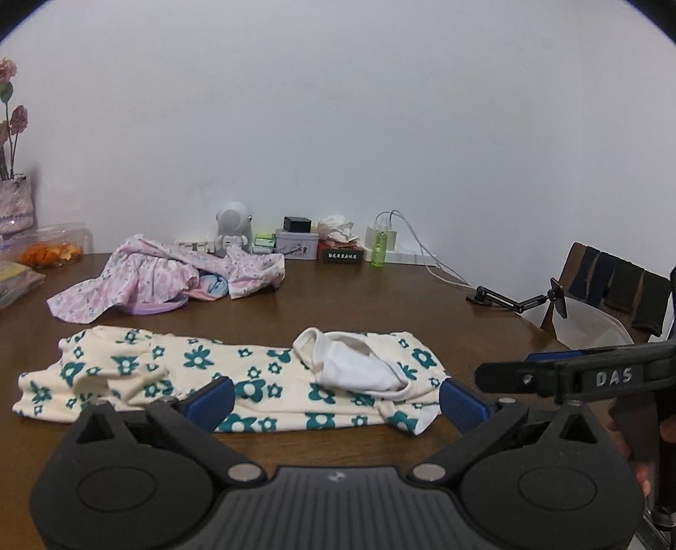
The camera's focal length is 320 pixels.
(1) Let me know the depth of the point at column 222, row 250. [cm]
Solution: approx. 72 cm
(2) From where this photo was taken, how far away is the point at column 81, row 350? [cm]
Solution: approx. 23 cm
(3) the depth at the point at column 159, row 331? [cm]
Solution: approx. 36 cm
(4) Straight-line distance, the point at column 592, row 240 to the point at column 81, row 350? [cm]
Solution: approx. 152 cm
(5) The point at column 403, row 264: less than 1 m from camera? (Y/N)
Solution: Y
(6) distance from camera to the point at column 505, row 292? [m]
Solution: approx. 1.08 m
